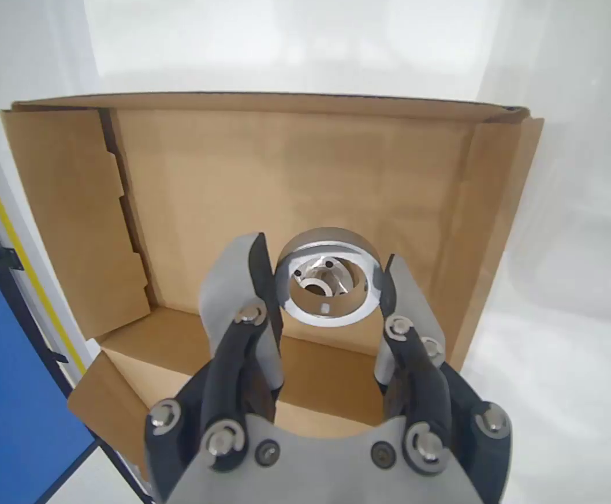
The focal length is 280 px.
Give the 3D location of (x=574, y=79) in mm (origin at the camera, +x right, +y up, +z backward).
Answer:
(148, 96, -138)

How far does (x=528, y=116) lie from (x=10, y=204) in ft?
2.214

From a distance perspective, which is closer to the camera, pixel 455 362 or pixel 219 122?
pixel 455 362

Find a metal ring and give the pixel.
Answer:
[294, 309]

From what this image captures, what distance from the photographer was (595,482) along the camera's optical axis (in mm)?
237

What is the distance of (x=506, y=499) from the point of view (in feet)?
0.910

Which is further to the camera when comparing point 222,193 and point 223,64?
point 222,193

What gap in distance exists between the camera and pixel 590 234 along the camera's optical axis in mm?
163

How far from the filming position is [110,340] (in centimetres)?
26.9

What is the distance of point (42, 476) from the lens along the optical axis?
4.445 ft

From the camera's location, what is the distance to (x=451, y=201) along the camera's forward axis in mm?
181

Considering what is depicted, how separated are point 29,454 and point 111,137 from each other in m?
2.017

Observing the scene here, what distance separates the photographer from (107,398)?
27.9 centimetres

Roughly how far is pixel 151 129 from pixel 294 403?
0.807 feet

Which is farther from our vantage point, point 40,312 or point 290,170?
point 40,312

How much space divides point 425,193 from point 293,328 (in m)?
0.161

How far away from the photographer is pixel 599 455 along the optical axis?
0.734ft

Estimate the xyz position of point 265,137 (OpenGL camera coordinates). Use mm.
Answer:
(-29, 82, -201)
